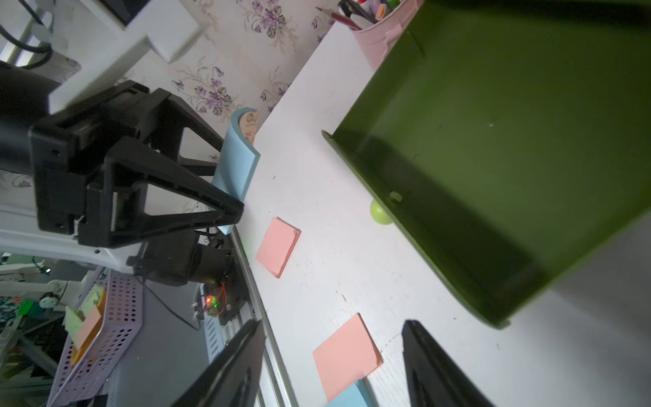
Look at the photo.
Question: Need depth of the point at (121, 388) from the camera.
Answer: 528 mm

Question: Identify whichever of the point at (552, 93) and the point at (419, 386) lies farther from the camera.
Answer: The point at (552, 93)

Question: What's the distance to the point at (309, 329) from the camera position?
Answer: 293 mm

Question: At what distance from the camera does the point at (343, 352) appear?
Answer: 255 mm

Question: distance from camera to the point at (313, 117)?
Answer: 469 mm

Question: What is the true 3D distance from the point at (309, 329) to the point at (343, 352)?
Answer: 56 mm

